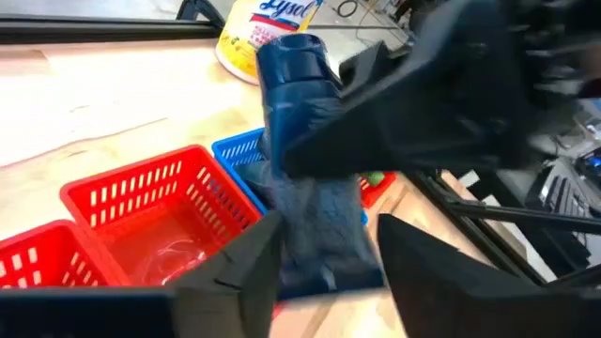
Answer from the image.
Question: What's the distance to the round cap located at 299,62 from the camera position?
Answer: 4.7 in

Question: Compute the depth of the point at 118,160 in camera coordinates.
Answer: 11.1 in

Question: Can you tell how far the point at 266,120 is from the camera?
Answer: 4.8 in

